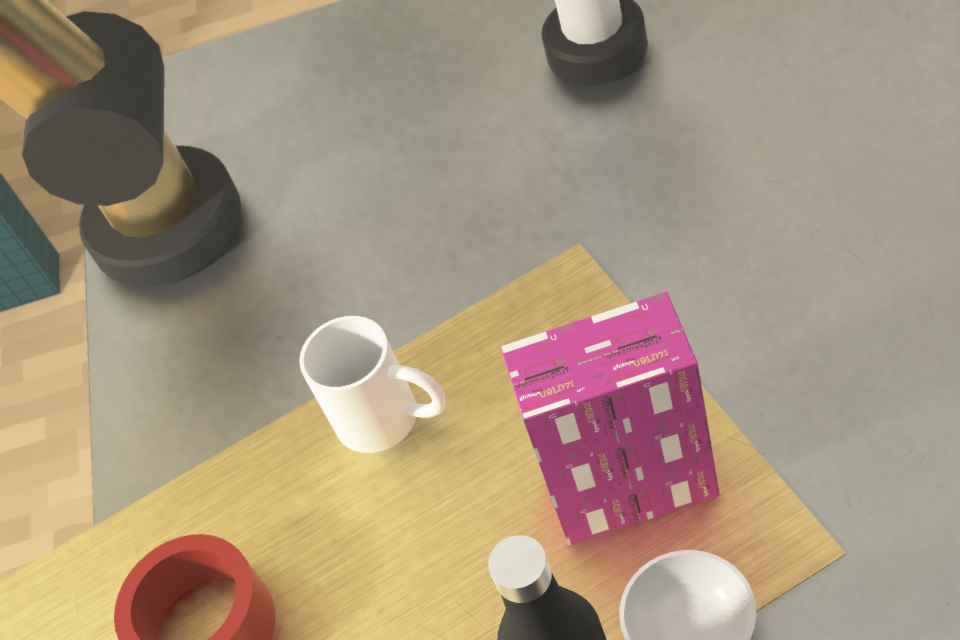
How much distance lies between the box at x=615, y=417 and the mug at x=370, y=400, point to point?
215 millimeters
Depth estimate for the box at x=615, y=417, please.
868 millimeters
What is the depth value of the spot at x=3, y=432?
2297 millimeters
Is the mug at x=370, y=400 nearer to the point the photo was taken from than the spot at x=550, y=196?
yes
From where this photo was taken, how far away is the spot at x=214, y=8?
2846 millimeters
